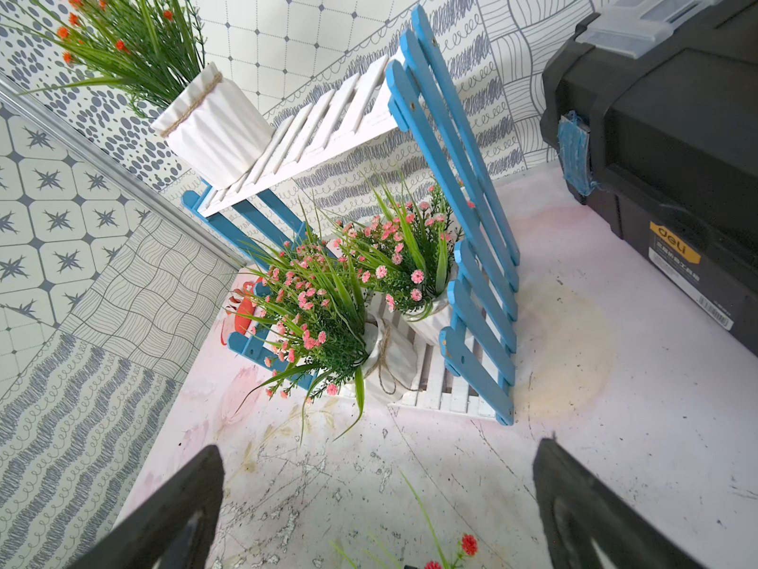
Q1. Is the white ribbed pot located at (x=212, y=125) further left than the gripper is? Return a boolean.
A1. true

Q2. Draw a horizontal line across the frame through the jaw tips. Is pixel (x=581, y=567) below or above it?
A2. below

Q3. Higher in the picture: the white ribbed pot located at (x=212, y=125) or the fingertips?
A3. the white ribbed pot located at (x=212, y=125)

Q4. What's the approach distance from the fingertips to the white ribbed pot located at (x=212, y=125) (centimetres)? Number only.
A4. 25.9

